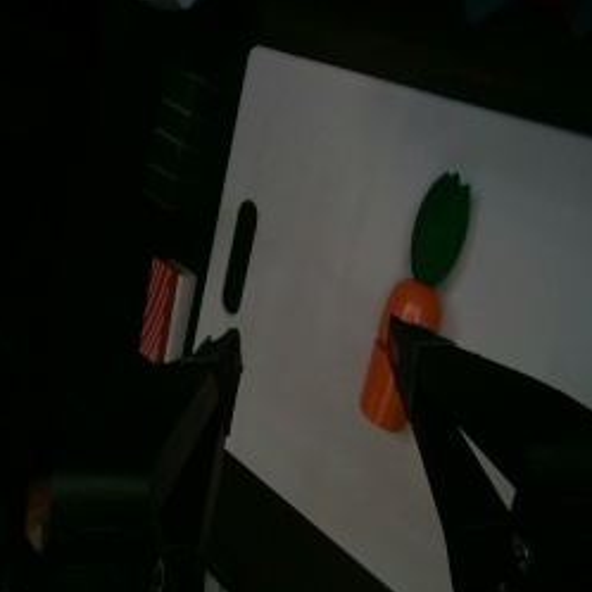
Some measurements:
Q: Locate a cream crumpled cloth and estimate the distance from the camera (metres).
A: Not in the image
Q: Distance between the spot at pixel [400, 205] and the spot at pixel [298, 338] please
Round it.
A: ~0.11 m
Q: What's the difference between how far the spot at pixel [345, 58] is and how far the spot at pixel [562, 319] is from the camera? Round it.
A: ~0.07 m
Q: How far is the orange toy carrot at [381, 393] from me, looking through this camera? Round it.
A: ~0.26 m
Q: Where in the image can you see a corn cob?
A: Not found
